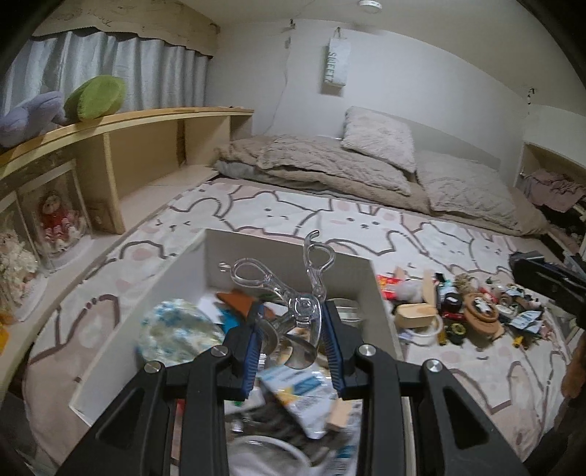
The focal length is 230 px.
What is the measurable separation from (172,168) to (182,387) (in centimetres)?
110.5

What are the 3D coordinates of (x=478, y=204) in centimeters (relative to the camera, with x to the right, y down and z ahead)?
(92.3, -22.5, 79.7)

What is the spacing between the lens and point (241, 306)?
31.5cm

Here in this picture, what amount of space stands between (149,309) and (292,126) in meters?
1.26

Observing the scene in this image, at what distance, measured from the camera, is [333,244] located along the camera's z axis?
22.58 inches

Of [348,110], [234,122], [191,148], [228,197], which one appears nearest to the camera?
[228,197]

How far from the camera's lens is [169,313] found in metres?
0.21

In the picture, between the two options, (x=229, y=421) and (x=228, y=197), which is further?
(x=228, y=197)

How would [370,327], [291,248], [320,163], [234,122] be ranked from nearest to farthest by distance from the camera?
[370,327] → [291,248] → [320,163] → [234,122]

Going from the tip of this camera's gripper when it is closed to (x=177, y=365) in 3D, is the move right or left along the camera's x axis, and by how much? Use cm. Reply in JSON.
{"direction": "left", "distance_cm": 4.4}

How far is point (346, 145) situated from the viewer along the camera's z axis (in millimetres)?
928

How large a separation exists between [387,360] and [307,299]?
0.215 ft

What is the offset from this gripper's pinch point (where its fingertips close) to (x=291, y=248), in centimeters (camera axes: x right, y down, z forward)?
(0.2, -3.9, 19.6)

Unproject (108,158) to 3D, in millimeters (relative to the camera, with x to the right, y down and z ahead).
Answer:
(-386, -195, 327)

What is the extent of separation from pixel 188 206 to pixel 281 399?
0.60 m

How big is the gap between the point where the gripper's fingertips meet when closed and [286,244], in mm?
199

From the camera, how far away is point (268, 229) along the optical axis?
1.958 feet

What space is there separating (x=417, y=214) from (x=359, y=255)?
453 millimetres

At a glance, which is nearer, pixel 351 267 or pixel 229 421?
pixel 229 421

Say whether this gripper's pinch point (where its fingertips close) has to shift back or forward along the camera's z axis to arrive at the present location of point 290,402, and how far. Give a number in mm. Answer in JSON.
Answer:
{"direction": "forward", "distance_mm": 48}

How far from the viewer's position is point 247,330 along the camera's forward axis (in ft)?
0.30

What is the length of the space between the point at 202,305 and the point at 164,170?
2.675 ft

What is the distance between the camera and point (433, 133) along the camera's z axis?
1.01 meters

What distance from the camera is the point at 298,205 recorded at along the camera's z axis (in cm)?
74.3

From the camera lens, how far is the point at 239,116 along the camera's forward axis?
1.14 m

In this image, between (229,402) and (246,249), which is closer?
(229,402)

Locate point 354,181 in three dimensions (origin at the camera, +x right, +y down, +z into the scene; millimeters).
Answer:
(261, -283, 862)
